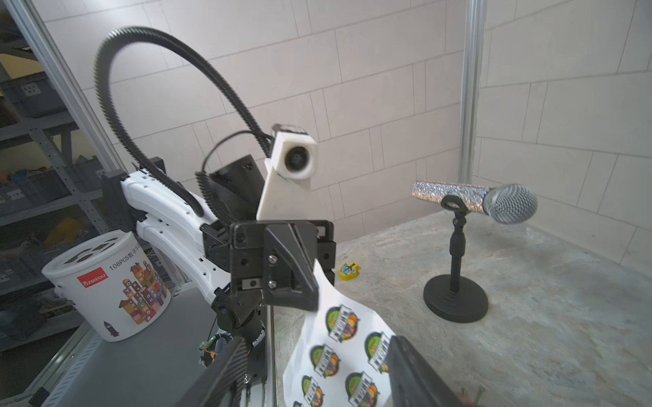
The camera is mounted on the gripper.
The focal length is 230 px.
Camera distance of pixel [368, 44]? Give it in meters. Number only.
0.621
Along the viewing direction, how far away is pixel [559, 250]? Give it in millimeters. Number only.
522
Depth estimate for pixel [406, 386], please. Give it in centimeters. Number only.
7.3
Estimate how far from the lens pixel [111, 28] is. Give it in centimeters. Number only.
52.7
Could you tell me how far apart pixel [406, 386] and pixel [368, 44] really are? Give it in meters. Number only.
0.743
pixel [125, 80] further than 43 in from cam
nope
